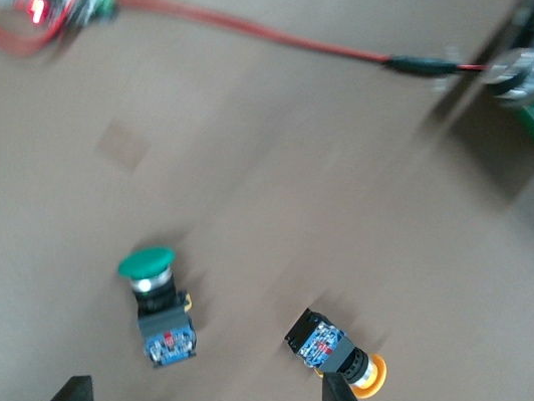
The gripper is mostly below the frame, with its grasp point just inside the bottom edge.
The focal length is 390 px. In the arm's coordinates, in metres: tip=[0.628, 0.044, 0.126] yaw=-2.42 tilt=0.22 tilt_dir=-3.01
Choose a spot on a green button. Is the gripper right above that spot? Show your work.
Green button: at (146, 263)
Going straight down, the gripper lands at: (188, 282)
Error right in the picture ≈ -0.029 m
Error up in the picture ≈ 0.024 m
Picture right, in the arm's axes = (cos(yaw), sin(yaw)) = (cos(-2.42), sin(-2.42)) = (-0.751, -0.661)
Picture up, in the arm's axes = (-sin(yaw), cos(yaw)) = (0.661, -0.751)
Move = error right × picture right + error up × picture up = -0.029 × (-0.751, -0.661) + 0.024 × (0.661, -0.751) = (0.038, 0.001) m
Target = tip + move = (0.628, 0.044) + (0.038, 0.001) = (0.666, 0.045) m
Distance to move = √(0.038² + 0.001²) = 0.038 m
Lined up (within 0.02 m)? 0.038 ≥ 0.02, so no
